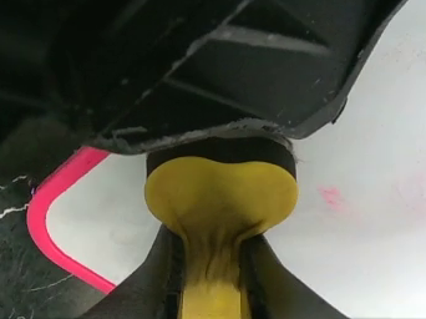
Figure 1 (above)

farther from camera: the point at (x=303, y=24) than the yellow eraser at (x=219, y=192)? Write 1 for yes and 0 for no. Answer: 0
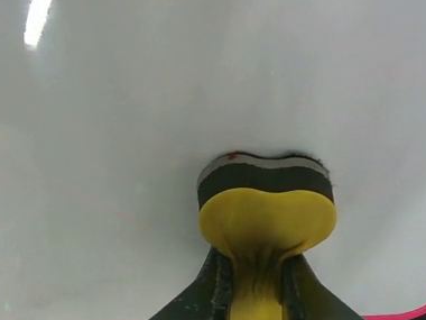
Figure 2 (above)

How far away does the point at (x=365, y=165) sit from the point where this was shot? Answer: ~140mm
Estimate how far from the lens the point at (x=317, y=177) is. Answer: ~121mm
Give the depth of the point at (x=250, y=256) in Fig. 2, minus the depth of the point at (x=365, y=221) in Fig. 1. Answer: -26mm
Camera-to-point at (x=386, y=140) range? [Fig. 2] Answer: ~135mm
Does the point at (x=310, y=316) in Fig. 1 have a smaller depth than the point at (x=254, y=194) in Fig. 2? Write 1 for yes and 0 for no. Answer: 1
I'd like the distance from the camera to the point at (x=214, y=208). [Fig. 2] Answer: ~115mm
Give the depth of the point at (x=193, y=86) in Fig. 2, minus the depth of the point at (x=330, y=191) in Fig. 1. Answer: -23mm
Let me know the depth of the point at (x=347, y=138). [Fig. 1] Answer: ~129mm
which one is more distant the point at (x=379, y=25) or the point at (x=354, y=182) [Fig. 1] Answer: The point at (x=354, y=182)
